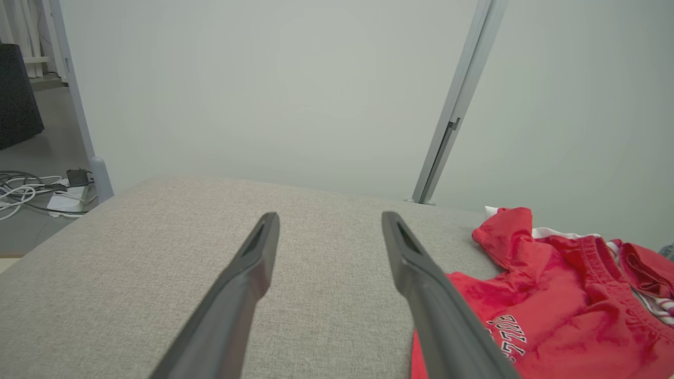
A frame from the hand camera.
I'd like the distance from the camera to the surface at (185, 190). Round it. 0.42 m
Need to know the nearer one: the surface at (170, 133) or the surface at (585, 265). The surface at (585, 265)
Work out how far the surface at (107, 102) is from the camera's viewpoint. Round it. 0.68 m
What is the depth value of the surface at (235, 41)? Round it. 0.61 m
Between the surface at (420, 191) and the surface at (107, 102), how far is it? Round it. 0.93 m
How far off is the surface at (420, 191) from whoever took this picture? Round it. 0.82 m
So how far away from us is the surface at (352, 32) in this picture? Round it. 0.61 m
